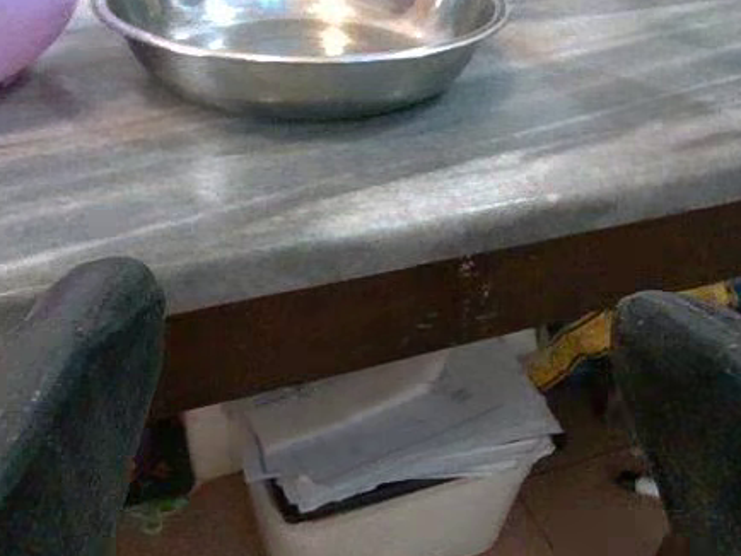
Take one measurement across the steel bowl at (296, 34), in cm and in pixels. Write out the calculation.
Real size ≈ 13.1 cm
Edges: (116, 34), (497, 34)
Apparent size = 497 − 116 = 381 px
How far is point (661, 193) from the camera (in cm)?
22.0
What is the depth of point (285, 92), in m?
0.223
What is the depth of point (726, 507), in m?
0.073
